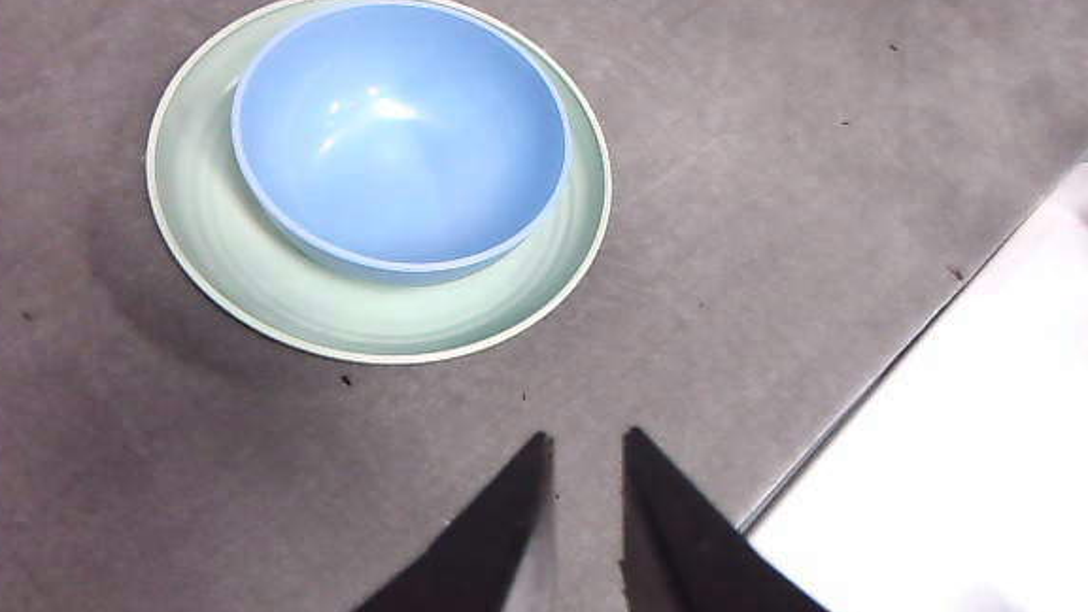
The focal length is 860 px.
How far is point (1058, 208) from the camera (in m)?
0.507
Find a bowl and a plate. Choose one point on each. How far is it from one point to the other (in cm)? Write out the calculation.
Bowl: pixel (401, 133), depth ≈ 41.3 cm
Plate: pixel (558, 238), depth ≈ 39.8 cm
Offset across the image ≈ 9.2 cm
Depth offset = 41.3 - 39.8 = 1.5 cm
Distance = sqrt(offset across the image^2 + depth offset^2) = sqrt(9.2^2 + 1.5^2) = 9.3 cm
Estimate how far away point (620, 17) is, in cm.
49.7
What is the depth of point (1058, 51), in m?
0.585
